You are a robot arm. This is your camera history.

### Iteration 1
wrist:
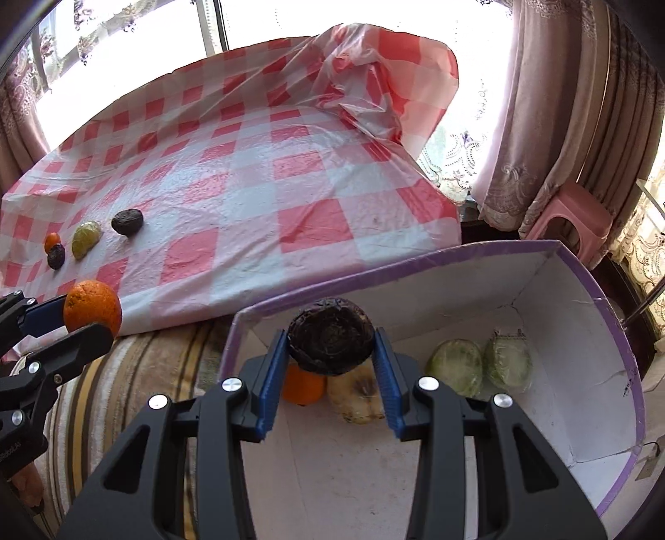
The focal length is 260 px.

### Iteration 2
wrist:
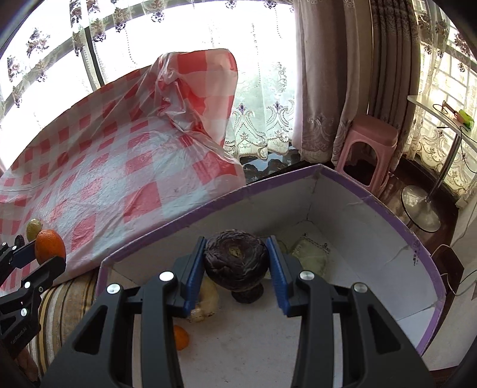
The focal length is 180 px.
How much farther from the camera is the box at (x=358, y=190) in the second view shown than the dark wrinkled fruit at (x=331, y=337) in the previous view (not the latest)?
7.5 cm
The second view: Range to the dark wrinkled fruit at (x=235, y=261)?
roughly 9.9 cm
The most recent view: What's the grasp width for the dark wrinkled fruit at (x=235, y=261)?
roughly 3.7 cm
